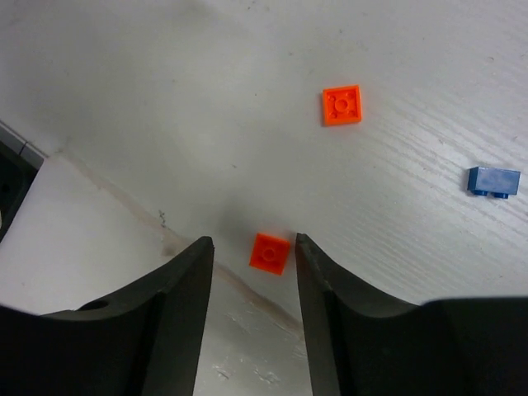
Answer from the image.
Question: Putting the blue lego near (499, 181) and the orange lego near (341, 102) in a lunchbox without changing their sideways order in the image, on which side does the orange lego near (341, 102) end up: left or right?
Answer: left

Question: To move the blue lego near (499, 181) farther from the middle of the picture, which way would it have to go, right or left?
Answer: right

Question: Taking the top-left corner as the origin, which would have the minimum y pixel coordinate, the blue lego near (499, 181) or the orange lego near (341, 102)?
Answer: the orange lego

